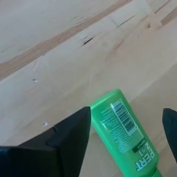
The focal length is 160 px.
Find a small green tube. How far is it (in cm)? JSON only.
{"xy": [124, 132], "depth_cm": 13.6}
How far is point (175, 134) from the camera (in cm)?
8.8
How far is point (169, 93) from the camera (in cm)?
18.1
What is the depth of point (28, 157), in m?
0.04
